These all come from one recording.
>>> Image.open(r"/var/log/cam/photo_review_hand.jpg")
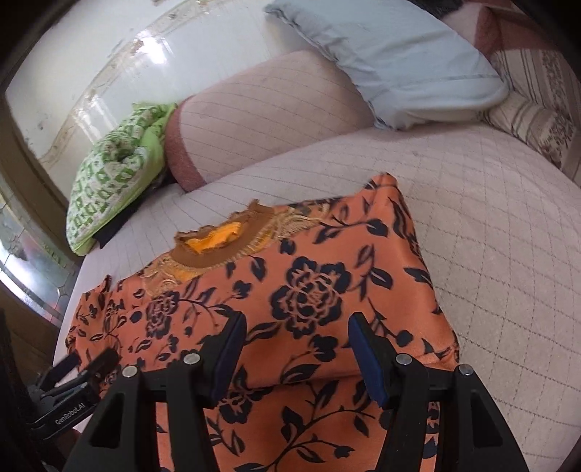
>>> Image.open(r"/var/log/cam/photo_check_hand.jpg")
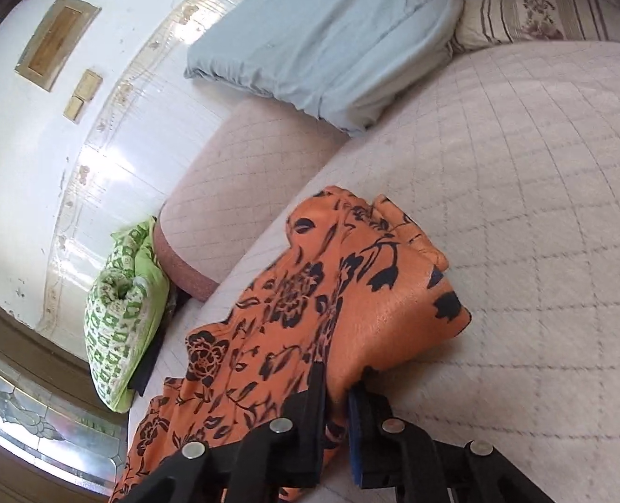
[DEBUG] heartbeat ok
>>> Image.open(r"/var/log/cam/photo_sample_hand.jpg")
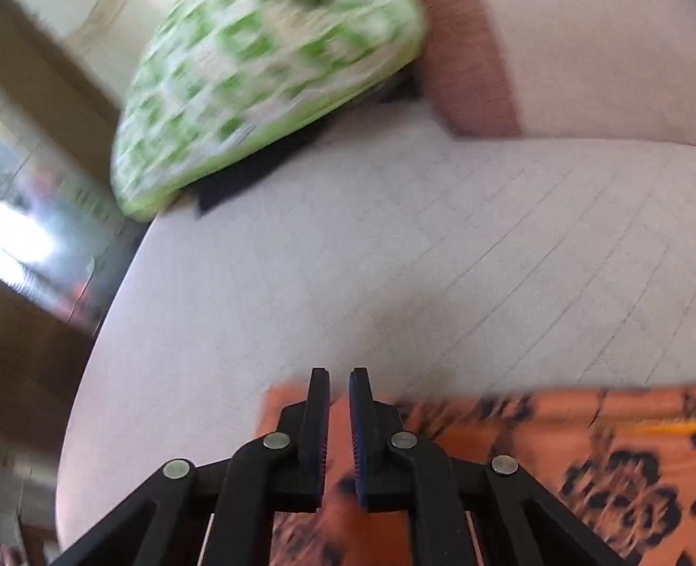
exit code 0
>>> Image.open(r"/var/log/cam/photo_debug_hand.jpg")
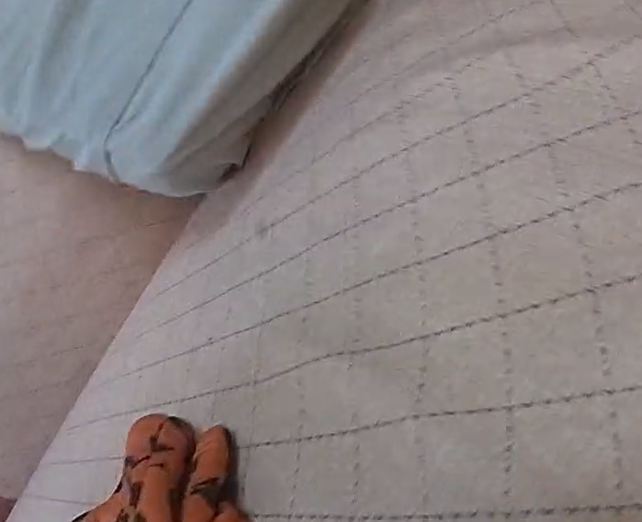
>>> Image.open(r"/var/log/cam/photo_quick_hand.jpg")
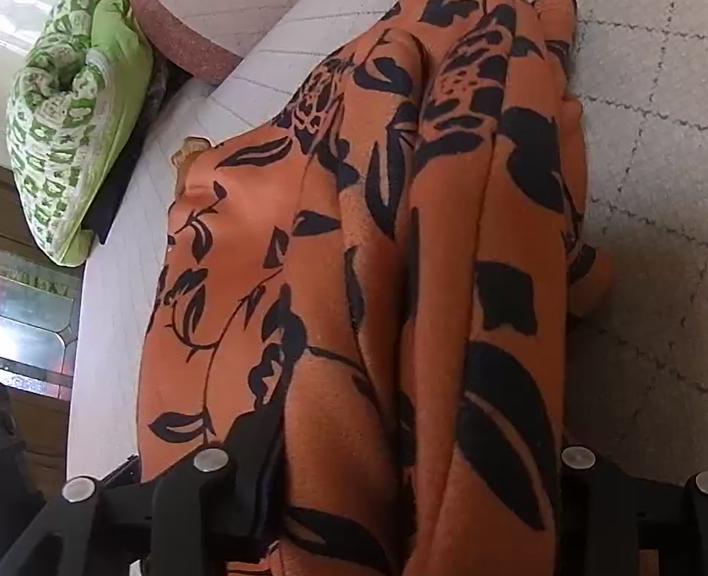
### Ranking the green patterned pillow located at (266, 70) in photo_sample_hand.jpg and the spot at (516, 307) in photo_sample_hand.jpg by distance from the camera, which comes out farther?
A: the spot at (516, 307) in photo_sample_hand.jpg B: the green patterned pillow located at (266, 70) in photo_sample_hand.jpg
B: the green patterned pillow located at (266, 70) in photo_sample_hand.jpg

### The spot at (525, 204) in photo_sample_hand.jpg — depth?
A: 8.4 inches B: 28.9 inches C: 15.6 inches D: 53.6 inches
A: 8.4 inches

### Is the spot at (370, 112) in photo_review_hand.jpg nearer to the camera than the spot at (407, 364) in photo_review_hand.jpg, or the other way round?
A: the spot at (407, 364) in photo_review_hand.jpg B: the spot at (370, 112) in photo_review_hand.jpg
A: the spot at (407, 364) in photo_review_hand.jpg

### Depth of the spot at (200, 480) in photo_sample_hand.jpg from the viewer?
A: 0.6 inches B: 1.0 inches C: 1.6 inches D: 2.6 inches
D: 2.6 inches

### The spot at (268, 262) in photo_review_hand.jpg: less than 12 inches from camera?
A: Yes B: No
A: Yes

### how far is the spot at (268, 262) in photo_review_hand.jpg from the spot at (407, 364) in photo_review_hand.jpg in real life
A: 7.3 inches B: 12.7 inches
A: 7.3 inches

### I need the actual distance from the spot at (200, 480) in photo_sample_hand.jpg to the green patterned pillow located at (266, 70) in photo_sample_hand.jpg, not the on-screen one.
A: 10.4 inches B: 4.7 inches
A: 10.4 inches

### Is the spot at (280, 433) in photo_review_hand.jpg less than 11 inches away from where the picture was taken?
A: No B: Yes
B: Yes

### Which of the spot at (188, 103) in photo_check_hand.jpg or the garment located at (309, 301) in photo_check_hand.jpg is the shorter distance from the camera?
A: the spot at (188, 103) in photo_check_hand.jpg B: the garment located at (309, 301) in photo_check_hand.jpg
B: the garment located at (309, 301) in photo_check_hand.jpg

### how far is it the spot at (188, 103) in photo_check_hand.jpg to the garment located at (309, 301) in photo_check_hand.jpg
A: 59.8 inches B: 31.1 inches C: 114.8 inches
B: 31.1 inches

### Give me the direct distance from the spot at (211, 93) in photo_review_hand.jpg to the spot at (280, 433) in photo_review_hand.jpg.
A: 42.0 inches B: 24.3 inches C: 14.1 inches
B: 24.3 inches

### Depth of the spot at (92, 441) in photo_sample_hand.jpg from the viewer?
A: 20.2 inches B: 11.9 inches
B: 11.9 inches

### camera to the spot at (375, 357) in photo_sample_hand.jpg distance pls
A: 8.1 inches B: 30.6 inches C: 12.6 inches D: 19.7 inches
A: 8.1 inches

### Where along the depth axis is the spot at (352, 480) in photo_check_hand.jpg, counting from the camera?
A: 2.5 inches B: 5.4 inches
B: 5.4 inches

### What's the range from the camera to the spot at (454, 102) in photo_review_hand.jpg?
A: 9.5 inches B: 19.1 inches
A: 9.5 inches

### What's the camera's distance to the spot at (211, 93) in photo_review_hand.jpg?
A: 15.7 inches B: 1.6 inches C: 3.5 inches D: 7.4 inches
A: 15.7 inches

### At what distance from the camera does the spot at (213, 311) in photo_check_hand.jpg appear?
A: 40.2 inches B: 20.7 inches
B: 20.7 inches

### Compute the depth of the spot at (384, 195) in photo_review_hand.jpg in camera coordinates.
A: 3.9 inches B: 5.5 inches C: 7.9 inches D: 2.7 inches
C: 7.9 inches

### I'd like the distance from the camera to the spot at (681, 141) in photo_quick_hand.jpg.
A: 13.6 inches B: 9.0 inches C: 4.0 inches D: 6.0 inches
C: 4.0 inches

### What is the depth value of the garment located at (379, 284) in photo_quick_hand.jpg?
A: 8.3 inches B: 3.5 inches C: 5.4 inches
B: 3.5 inches

